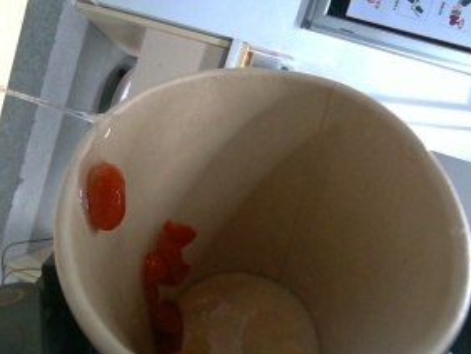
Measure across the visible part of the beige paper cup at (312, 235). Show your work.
Physical size ≈ 8.0 cm
Endpoints: (55, 232), (468, 237)
Apparent size = √((468 − 55)² + (237 − 232)²) = 413 px
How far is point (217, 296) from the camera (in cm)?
16.5
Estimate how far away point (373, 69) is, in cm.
135.6
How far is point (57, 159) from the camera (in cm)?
169.6
